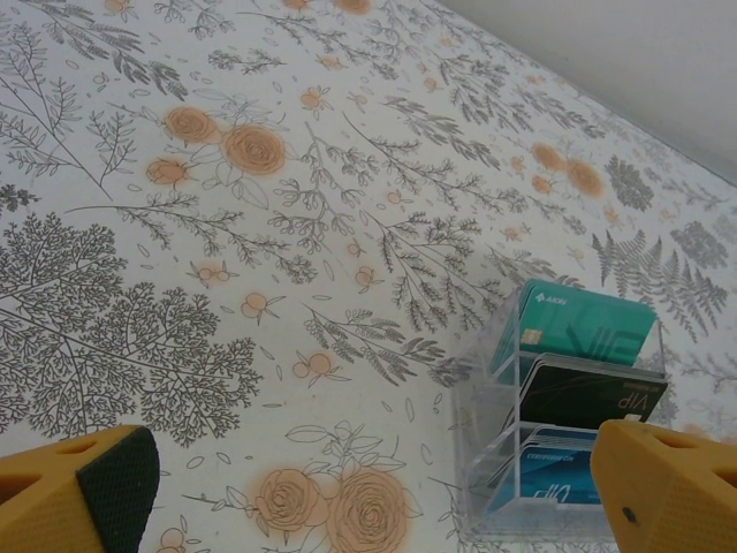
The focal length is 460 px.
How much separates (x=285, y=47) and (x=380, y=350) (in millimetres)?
239

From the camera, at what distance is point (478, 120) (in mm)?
387

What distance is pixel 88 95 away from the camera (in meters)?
0.263

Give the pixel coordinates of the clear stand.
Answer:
(478, 398)

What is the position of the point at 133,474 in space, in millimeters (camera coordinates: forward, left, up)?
(86, 44, -38)

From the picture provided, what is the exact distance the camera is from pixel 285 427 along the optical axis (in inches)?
8.80

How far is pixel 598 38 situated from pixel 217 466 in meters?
0.548

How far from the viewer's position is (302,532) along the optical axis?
206mm

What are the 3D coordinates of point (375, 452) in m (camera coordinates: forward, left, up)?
(0.235, -0.006, -0.091)

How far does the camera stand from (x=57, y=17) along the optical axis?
0.277 meters

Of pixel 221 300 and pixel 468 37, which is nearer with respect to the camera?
pixel 221 300

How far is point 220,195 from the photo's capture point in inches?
10.47

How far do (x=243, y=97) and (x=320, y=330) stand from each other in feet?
0.554

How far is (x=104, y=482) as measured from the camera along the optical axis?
7.8 centimetres

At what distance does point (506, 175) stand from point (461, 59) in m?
0.131

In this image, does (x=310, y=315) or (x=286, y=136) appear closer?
(x=310, y=315)

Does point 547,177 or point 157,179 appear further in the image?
point 547,177

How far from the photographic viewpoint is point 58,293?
8.35 inches
